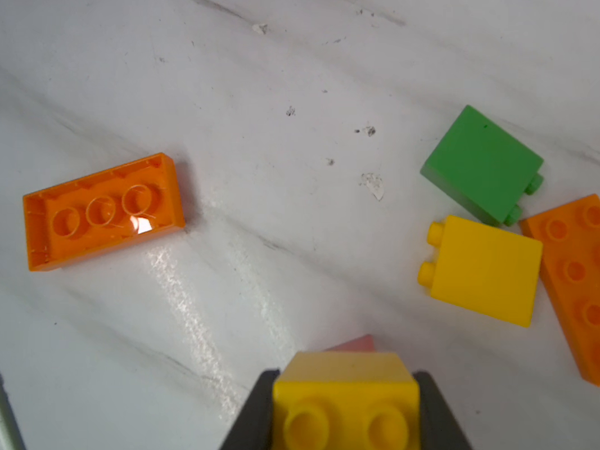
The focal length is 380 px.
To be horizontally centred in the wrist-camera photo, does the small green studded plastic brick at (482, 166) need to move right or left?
left
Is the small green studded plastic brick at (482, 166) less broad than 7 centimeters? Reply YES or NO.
YES
